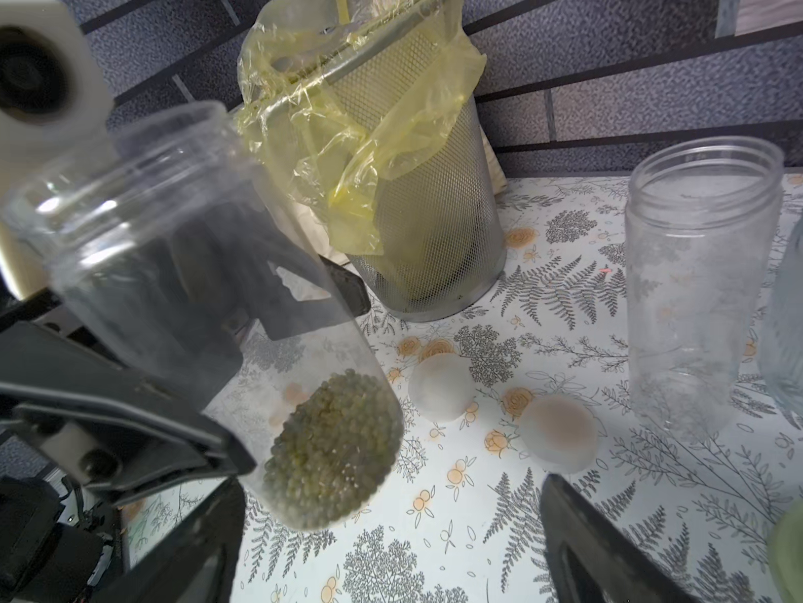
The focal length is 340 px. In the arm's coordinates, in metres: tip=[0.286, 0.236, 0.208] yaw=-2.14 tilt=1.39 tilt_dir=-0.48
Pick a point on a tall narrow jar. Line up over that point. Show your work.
Tall narrow jar: at (697, 290)
Spot straight below the gripper: below the image
Offset right in the image ≈ 0.136 m
Offset up in the image ≈ 0.093 m
Image right, in the arm's axes = (cos(yaw), sin(yaw)) = (cos(-2.14), sin(-2.14)) = (-0.539, -0.842)
Image up, in the arm's axes = (-sin(yaw), cos(yaw)) = (0.842, -0.539)
Move = offset right · image right + offset up · image up = 0.136 · (-0.539, -0.842) + 0.093 · (0.842, -0.539) = (0.005, -0.165) m
Goal = tip + move = (0.286, 0.236) + (0.005, -0.165) = (0.291, 0.071) m
Distance to move = √(0.005² + (-0.165)²) = 0.165 m
Lined up to begin with (within 0.02 m)? 0.165 ≥ 0.02, so no
